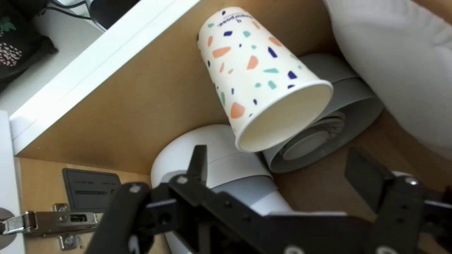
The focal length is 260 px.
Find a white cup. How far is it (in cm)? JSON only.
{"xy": [275, 96], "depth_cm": 17.0}
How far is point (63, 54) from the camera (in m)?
0.87
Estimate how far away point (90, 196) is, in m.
0.30
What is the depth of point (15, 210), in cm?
21.9
